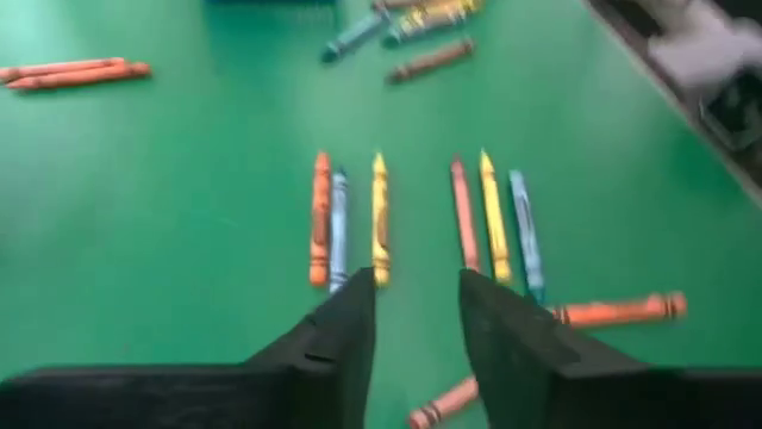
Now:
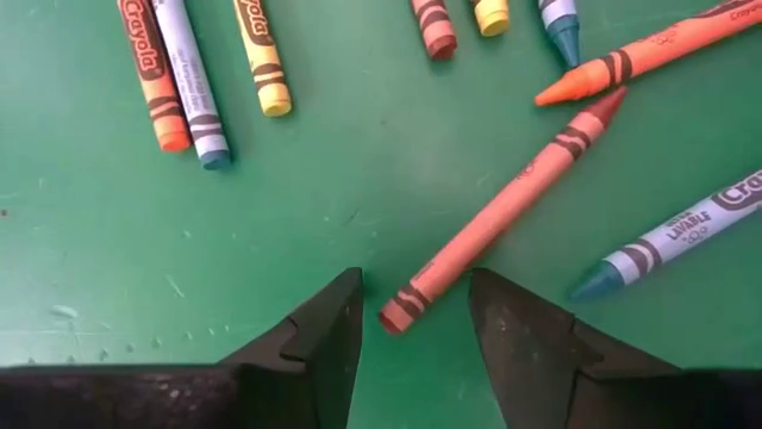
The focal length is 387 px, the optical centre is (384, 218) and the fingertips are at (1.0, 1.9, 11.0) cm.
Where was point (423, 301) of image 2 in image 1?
[438, 416]
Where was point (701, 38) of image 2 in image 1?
[601, 317]
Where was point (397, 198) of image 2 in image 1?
[432, 350]
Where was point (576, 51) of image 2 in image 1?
[542, 301]
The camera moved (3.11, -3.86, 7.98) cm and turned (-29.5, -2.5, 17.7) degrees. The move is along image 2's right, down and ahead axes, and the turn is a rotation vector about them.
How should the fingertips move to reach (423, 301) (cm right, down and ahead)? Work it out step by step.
In image 1: (438, 416)
Lens distortion: small
Without the rotation = (438, 416) rotated by (29.5, 2.5, -17.7) degrees = (472, 180)
Disparity in y = 180 - 301 = -121 px
Pixels from centre = 180 - 218 = -38 px
Depth = (focal length * move down - pixels from centre * move ahead) / disparity = (387 * (-3.86) - (-38) * 7.98) / (-121) = (-1493.82 - (-303.24)) / (-121) = -1190.58 / (-121) = 9.8 cm
Right of the camera = (x - centre x) * depth / focal length = (423 - 384) * 9.8 / 387 = 1.0 cm
Down from the camera = (y - centre y) * depth / focal length = (301 - 218) * 9.8 / 387 = 2.1 cm
Offset = (right, down, depth) - fingertips = (1.0, 2.1, 9.8) - (1.0, 1.9, 11.0) = (0.0, 0.2, -1.2) cm
Is that point where the fingertips would close? yes
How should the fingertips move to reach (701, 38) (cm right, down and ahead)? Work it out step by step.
In image 1: (601, 317)
Lens distortion: small
Without the rotation = (601, 317) rotated by (29.5, 2.5, -17.7) degrees = (624, 36)
Disparity in x = 624 - 701 = -77 px
Pixels from centre = 624 - 384 = 240 px
Depth = (focal length * move right - pixels from centre * move ahead) / disparity = (387 * 3.11 - 240 * 7.98) / (-77) = (1203.57 - 1915.2) / (-77) = -711.63 / (-77) = 9.2 cm
Right of the camera = (x - centre x) * depth / focal length = (701 - 384) * 9.2 / 387 = 7.5 cm
Down from the camera = (y - centre y) * depth / focal length = (38 - 218) * 9.2 / 387 = -4.3 cm
Offset = (right, down, depth) - fingertips = (7.5, -4.3, 9.2) - (1.0, 1.9, 11.0) = (6.5, -6.2, -1.8) cm
Is that point where the fingertips would close? no
